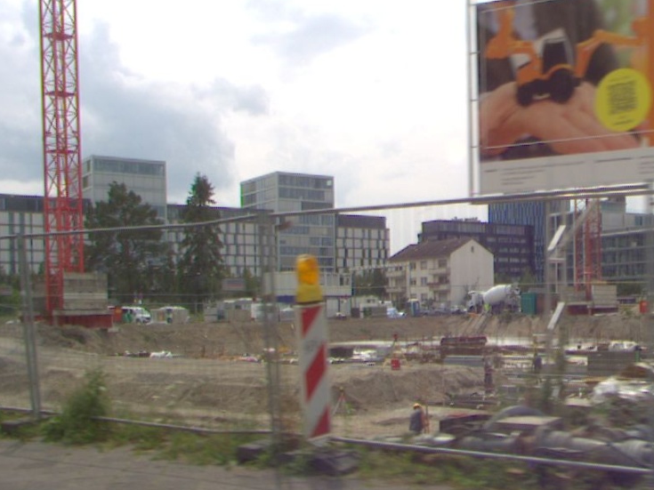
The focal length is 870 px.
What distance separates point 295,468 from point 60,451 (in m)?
2.76

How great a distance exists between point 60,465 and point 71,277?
68844 mm

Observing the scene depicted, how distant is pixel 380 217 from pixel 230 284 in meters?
1.69

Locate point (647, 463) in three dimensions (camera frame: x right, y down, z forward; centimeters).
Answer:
(208, 136, 536)

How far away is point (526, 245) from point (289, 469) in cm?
256

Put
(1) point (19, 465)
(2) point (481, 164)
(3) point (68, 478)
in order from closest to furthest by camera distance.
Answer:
(3) point (68, 478), (1) point (19, 465), (2) point (481, 164)

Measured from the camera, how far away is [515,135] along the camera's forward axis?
350 inches

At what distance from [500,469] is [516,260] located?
148 cm

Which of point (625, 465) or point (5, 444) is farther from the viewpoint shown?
point (5, 444)

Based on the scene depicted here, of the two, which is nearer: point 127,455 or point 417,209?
point 417,209

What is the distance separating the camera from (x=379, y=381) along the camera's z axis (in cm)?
3806

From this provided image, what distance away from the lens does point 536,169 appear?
8.72 meters

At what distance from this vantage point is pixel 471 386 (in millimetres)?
42755

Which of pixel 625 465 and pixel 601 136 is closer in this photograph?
pixel 625 465

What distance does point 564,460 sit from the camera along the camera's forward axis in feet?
19.0

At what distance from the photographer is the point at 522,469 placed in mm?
5965

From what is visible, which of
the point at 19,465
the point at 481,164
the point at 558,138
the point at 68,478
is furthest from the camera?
the point at 481,164

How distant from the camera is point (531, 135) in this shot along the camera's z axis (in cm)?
878

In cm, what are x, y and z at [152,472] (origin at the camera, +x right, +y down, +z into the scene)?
(-135, 175, 722)

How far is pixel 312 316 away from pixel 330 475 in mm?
1209

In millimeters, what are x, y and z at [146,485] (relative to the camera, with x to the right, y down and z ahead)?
(-1285, 1698, 6633)

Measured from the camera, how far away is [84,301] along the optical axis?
7500cm

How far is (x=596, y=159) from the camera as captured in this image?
8315 mm
